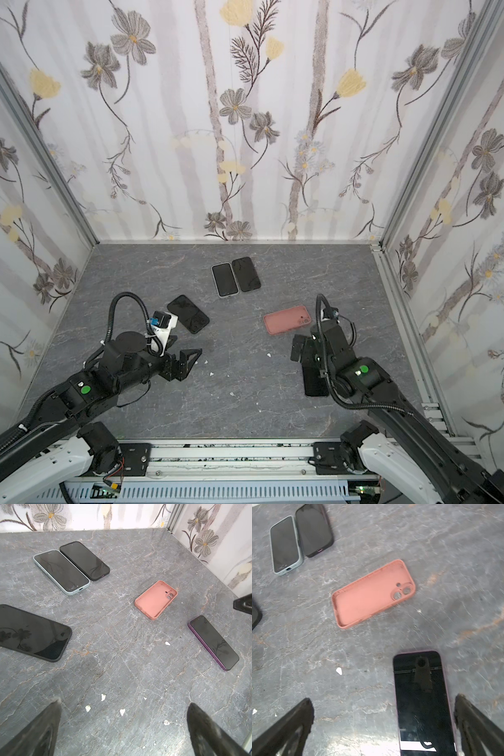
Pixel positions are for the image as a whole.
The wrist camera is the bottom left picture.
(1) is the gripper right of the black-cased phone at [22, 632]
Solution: yes
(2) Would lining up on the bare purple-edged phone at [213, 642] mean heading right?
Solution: yes
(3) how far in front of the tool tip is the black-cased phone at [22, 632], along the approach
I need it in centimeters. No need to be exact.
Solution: The black-cased phone at [22, 632] is 17 cm ahead.
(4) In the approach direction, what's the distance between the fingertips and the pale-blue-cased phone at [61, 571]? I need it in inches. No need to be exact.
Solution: Estimated 13 in.
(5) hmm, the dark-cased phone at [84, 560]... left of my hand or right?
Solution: Left.
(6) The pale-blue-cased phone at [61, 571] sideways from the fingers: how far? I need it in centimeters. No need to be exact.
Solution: Probably 16 cm to the left.
